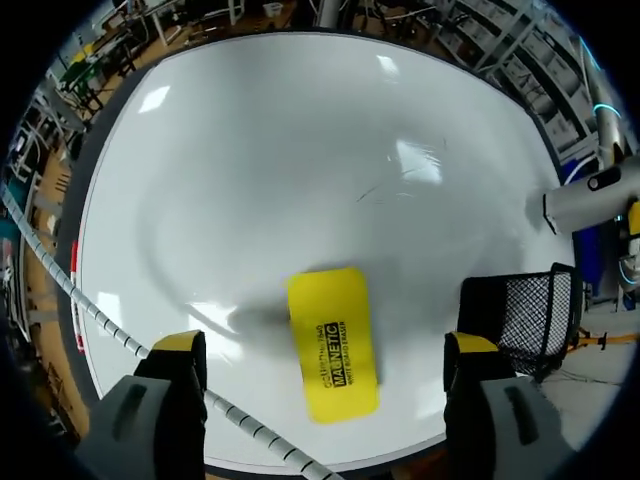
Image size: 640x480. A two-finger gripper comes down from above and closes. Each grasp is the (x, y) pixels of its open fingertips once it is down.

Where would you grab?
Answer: [[282, 354], [379, 338]]

